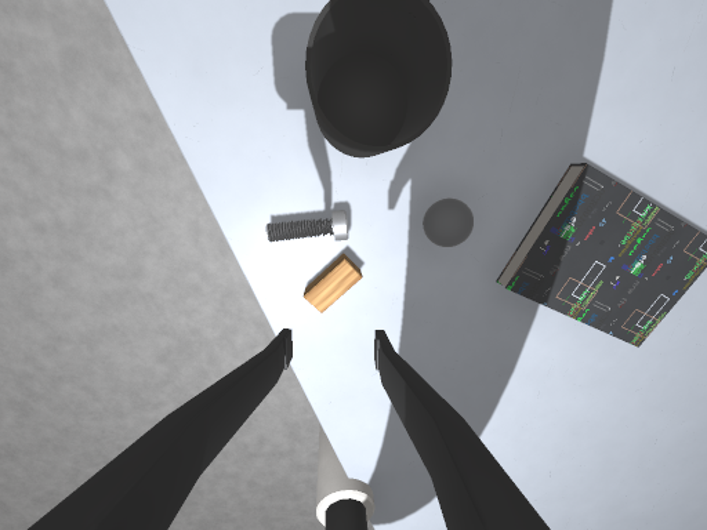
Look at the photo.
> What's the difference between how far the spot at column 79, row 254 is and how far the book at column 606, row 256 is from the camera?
62.4 cm
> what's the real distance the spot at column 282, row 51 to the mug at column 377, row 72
8.7 cm
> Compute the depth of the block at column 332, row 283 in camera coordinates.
29.7 cm
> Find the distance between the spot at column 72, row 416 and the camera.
114.4 cm
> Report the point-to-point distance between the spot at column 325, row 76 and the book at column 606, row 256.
36.0 cm
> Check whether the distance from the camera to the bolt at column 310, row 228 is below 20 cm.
no
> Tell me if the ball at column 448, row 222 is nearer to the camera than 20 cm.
no
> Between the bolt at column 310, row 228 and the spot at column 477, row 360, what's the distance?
28.5 cm
